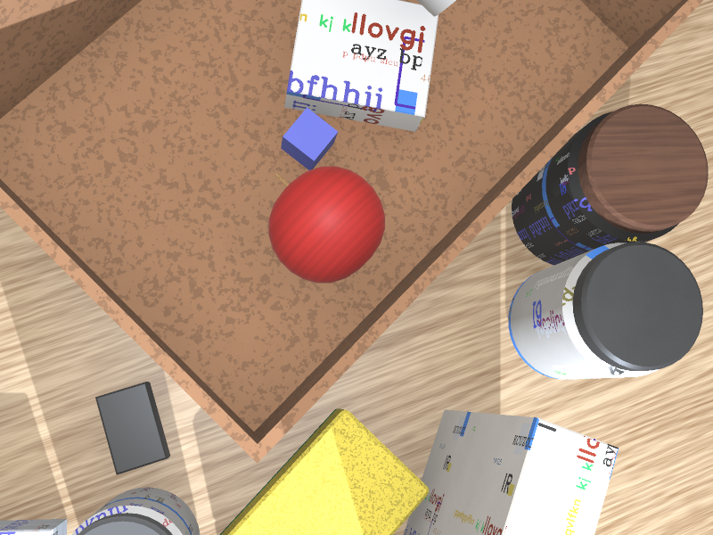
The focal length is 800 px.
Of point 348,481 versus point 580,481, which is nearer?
point 580,481

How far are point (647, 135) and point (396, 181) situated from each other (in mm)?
163

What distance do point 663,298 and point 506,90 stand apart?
19.6cm

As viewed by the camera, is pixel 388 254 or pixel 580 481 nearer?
pixel 580 481

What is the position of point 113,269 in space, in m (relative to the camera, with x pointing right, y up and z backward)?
(-0.149, -0.001, -0.493)

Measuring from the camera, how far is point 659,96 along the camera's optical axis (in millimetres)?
567

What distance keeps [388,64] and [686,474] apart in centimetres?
32.9

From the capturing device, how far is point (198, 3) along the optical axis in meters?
0.527

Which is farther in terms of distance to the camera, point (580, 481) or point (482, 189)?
point (482, 189)

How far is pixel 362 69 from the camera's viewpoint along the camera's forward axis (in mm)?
503

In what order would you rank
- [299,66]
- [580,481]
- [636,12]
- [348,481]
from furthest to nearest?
[636,12], [299,66], [348,481], [580,481]

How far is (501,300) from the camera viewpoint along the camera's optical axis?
0.528 metres

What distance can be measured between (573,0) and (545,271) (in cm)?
20.6

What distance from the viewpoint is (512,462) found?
14.11 inches

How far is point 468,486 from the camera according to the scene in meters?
0.407

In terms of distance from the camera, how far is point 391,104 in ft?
1.649

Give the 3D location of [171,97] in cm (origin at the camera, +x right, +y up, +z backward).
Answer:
(-11.8, 10.9, -51.5)

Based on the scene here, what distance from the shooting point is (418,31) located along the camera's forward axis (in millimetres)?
513

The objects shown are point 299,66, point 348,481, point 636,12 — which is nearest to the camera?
point 348,481

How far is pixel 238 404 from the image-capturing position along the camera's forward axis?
0.492m

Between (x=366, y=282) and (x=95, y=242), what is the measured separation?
6.68 inches

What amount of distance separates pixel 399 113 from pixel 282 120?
0.252 ft

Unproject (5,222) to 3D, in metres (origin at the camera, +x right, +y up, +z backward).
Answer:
(-0.214, 0.028, -0.492)
